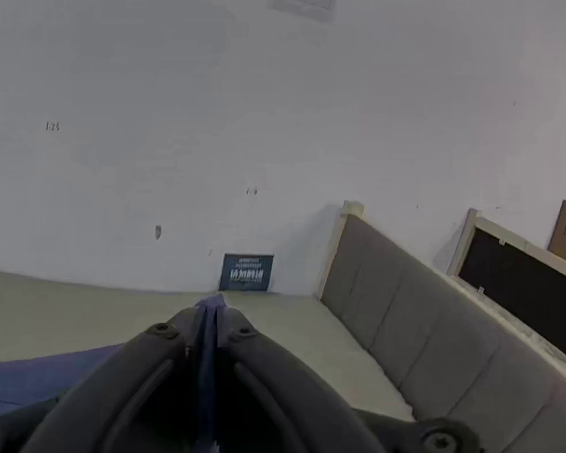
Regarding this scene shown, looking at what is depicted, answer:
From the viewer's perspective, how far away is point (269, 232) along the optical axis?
1.086 meters

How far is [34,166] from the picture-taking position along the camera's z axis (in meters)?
0.711

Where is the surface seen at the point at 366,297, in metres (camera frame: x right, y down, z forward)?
(0.242, 0.207, 0.931)

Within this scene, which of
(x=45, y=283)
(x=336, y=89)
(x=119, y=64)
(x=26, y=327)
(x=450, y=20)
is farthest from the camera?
(x=450, y=20)

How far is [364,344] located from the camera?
2.936 feet

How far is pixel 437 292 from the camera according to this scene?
0.714m

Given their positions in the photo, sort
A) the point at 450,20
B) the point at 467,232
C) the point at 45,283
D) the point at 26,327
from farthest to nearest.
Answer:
1. the point at 467,232
2. the point at 450,20
3. the point at 45,283
4. the point at 26,327

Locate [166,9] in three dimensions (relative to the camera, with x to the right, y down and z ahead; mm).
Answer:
(-290, -570, 692)

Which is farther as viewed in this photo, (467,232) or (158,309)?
(467,232)

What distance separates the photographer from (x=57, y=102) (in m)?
0.673

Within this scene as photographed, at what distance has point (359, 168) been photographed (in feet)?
3.702

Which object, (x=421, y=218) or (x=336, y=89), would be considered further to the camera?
(x=421, y=218)

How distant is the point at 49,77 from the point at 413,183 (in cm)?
132.1

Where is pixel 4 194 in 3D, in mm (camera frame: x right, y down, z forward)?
(-785, -60, 699)

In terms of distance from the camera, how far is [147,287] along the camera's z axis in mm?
997

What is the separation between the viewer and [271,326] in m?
0.940

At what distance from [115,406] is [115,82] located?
2.878ft

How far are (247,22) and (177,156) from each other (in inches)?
17.11

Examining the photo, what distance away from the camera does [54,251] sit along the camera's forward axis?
0.826 meters

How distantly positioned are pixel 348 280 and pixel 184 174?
592 millimetres

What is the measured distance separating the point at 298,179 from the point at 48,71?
81.5cm

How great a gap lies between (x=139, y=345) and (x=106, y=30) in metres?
0.882
